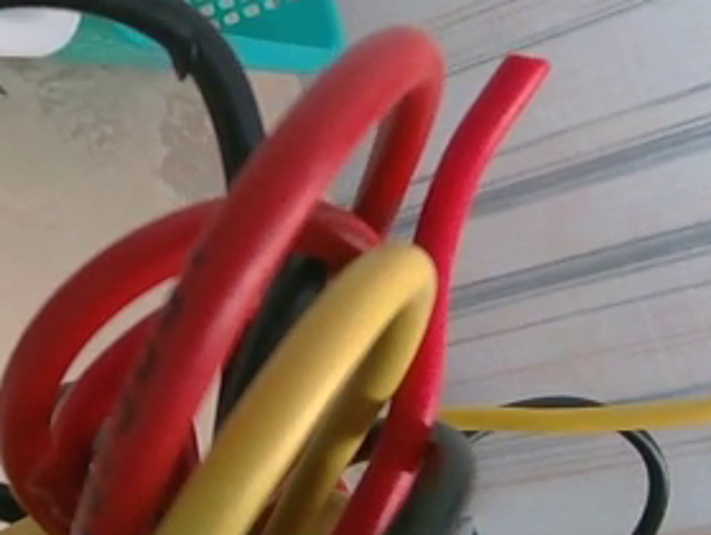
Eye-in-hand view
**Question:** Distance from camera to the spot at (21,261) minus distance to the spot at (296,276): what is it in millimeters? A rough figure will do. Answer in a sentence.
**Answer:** It's 382mm deeper.

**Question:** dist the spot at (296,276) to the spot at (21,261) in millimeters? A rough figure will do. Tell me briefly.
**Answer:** 411mm

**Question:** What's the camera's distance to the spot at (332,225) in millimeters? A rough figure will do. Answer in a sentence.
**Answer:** I'd say 64mm.

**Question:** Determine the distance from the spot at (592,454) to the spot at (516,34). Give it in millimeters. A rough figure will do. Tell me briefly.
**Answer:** 337mm or so.

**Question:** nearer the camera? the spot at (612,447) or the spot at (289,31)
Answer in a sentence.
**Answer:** The spot at (289,31) is the nearer one.

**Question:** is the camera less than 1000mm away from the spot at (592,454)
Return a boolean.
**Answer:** True

